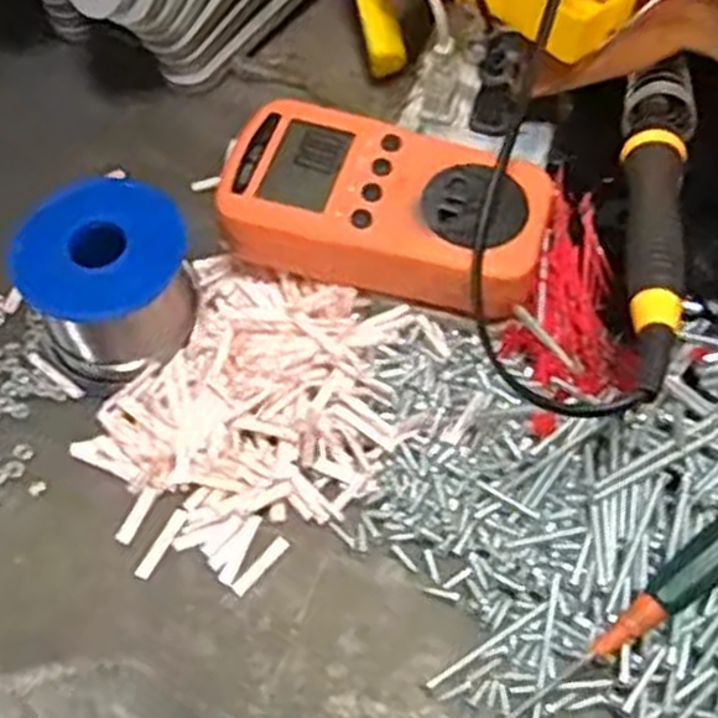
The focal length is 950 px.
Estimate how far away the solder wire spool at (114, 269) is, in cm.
38.1
